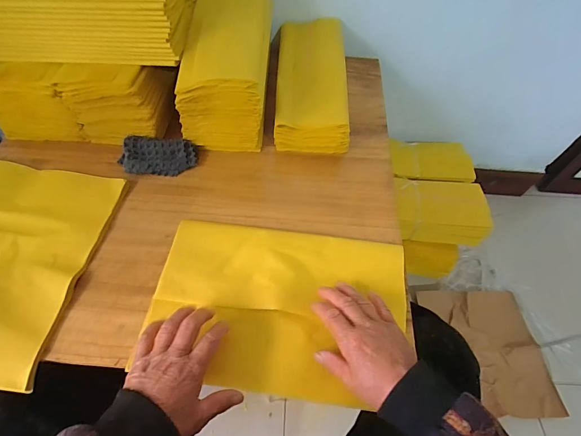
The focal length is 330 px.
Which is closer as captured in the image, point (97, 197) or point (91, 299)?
point (91, 299)

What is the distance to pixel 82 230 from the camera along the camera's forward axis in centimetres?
46.3

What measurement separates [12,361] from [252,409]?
526 millimetres

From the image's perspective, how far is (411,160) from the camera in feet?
2.784

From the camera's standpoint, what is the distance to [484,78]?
3.379ft

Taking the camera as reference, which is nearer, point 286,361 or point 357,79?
point 286,361

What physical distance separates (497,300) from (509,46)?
0.735m

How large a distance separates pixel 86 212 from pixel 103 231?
0.137 ft

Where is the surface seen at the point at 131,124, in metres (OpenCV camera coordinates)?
(-0.255, -0.150, 0.526)

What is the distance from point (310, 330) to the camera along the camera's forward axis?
1.303ft

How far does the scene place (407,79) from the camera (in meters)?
1.165

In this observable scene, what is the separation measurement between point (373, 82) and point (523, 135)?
61.4 cm

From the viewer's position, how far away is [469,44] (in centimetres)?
102.8

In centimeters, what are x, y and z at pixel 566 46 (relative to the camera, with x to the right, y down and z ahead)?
(71.8, -44.7, 85.4)

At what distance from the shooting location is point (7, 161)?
0.510 meters

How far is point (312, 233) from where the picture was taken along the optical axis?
472 mm

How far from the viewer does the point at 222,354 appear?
384 mm

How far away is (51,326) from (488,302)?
961 millimetres

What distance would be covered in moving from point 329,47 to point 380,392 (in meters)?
0.578

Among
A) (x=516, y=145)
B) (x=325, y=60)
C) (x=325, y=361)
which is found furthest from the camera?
(x=516, y=145)

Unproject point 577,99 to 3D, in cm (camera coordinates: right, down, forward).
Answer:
(74.3, -30.8, 84.9)

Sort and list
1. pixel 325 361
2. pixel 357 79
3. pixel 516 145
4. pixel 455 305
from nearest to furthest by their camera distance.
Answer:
pixel 325 361
pixel 357 79
pixel 455 305
pixel 516 145

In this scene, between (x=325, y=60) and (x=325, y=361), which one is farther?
(x=325, y=60)
